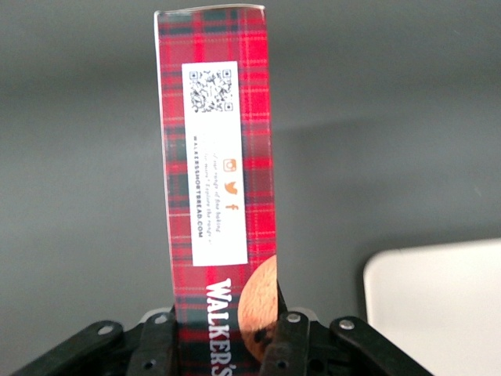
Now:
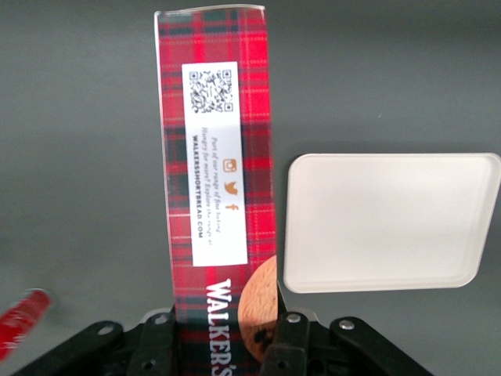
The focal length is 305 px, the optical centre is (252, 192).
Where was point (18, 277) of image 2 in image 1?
out of view
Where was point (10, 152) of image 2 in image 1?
[21, 296]
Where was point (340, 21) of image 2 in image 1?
[406, 96]
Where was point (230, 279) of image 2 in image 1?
moved
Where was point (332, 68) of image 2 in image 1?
[404, 154]
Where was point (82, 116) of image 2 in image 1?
[98, 248]
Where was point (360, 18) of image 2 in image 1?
[433, 88]
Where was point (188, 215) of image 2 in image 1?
moved
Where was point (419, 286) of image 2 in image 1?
out of view
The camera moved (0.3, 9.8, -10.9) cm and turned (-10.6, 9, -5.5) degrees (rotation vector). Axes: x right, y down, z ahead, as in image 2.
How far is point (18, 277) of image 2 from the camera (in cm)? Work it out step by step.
In image 1: out of view, so can't triangulate
Depth by eye ≈ 53.6 cm
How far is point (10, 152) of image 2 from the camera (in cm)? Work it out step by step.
In image 1: (21, 296)
Lens distortion: small
Corrected for the turn = (21, 296) rotated by (10.6, -9, 5.5) degrees = (-60, 220)
Shift in x = -60 − 10 = -70 px
Pixels from centre = -60 − 252 = -312 px
Depth = (focal length × move right − pixels from centre × move ahead) / shift = (305 × 0.3 − (-312) × (-10.9)) / (-70) = (91.5 − 3400.8) / (-70) = -3309.3 / (-70) = 47.3 cm
